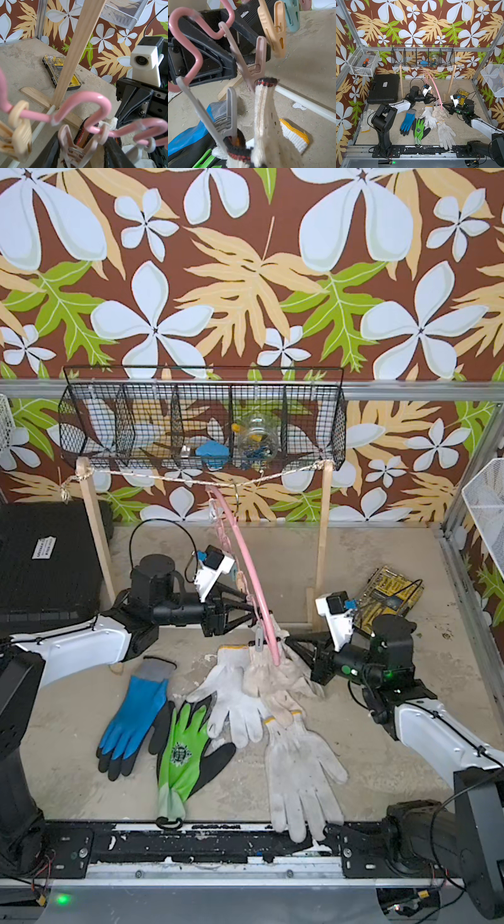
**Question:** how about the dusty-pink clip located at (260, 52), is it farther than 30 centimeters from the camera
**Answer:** No.

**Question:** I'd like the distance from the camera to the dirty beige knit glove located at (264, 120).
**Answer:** 11 centimeters.

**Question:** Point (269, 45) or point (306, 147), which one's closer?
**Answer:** Point (269, 45).

